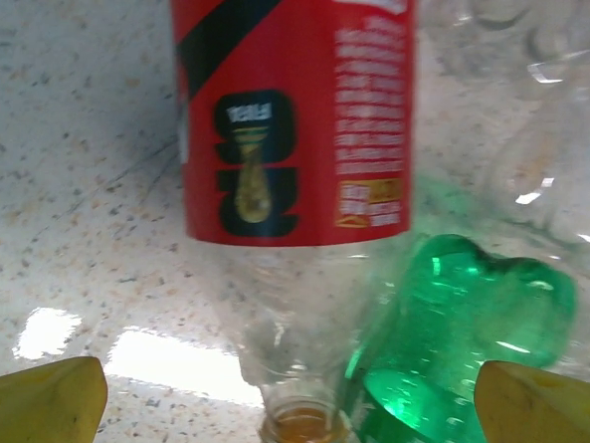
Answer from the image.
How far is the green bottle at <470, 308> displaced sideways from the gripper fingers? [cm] right by 6.2 centimeters
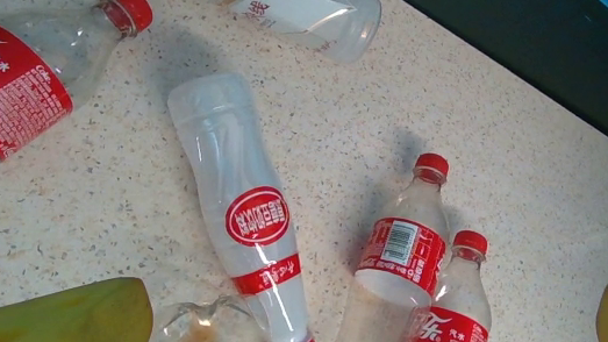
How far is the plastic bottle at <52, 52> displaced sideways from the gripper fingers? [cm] left by 17.5 centimeters
